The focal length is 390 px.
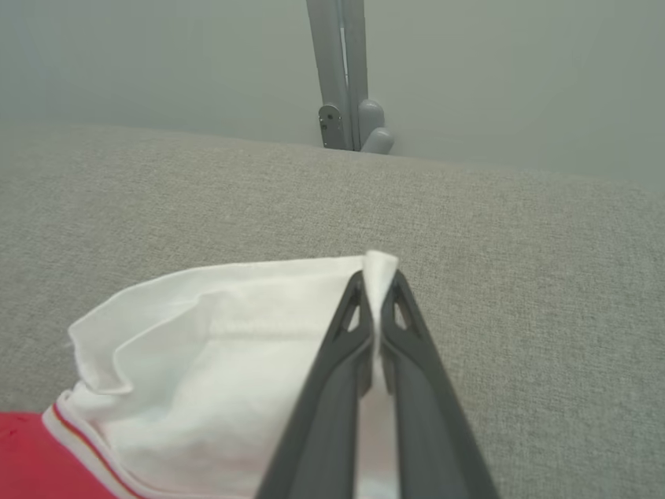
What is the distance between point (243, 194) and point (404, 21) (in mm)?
304

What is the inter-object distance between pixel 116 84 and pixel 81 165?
0.361 metres

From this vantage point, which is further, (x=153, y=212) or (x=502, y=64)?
(x=502, y=64)

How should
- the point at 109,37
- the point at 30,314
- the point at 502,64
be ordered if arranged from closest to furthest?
the point at 30,314 < the point at 502,64 < the point at 109,37

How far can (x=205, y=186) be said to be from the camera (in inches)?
11.20

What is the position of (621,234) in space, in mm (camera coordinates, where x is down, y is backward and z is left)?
(-9, -218, -173)

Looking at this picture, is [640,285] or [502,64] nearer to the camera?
[640,285]

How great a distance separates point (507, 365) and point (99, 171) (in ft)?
1.041

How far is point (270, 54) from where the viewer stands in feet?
1.643

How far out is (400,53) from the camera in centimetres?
45.8

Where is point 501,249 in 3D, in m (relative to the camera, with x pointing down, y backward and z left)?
(0.000, -0.218, -0.098)

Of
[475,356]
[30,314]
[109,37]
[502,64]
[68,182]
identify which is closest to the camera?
[475,356]

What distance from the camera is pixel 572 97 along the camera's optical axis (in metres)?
0.427

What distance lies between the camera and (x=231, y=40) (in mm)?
500

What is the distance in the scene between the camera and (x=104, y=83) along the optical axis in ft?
1.995

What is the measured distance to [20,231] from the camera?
274 mm

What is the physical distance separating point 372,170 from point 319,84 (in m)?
0.287

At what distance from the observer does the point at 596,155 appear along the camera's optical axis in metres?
0.463

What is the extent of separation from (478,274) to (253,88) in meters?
0.457

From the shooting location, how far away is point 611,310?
187mm

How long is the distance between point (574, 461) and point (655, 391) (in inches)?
2.10

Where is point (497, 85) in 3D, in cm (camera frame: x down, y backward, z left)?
(-19.6, -44.7, -19.7)

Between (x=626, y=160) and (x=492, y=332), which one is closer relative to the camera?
(x=492, y=332)
